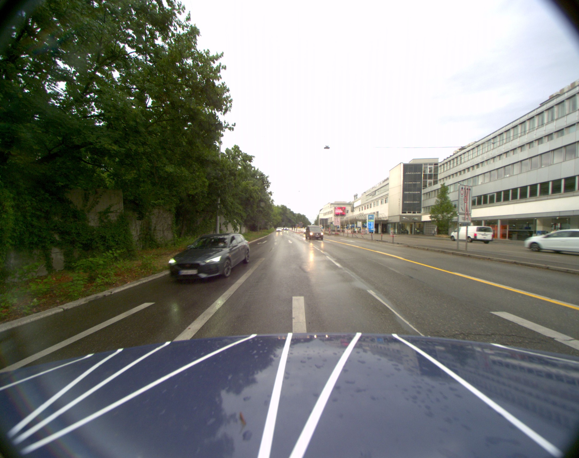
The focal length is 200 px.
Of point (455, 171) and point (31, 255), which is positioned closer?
point (31, 255)

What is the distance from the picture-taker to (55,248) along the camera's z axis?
23.6ft

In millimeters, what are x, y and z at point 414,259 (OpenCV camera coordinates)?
(6177, 1390, 10102)

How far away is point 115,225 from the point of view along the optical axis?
28.2ft

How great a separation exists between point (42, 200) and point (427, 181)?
228ft

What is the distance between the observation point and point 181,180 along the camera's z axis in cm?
905

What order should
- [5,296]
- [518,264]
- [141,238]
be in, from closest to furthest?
1. [5,296]
2. [518,264]
3. [141,238]

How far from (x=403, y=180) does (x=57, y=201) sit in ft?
201

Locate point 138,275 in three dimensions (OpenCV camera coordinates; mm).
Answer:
(-5405, 1567, 7225)

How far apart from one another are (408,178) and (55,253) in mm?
62502

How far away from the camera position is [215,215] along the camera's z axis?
19949mm

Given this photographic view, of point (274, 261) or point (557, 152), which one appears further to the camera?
point (557, 152)

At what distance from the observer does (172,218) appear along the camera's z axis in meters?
13.5

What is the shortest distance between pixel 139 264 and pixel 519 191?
41851 mm

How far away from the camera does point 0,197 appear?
449cm

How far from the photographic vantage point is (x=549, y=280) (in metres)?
5.92

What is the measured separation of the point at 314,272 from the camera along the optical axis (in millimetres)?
7687

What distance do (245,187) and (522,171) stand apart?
127 ft

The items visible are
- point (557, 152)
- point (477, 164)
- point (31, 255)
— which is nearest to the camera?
point (31, 255)

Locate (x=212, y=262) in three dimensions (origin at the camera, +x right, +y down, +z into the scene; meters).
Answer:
(-2.40, 0.96, 6.24)

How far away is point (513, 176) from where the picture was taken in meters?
27.8

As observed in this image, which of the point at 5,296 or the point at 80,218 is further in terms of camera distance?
the point at 80,218

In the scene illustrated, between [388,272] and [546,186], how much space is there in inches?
1367
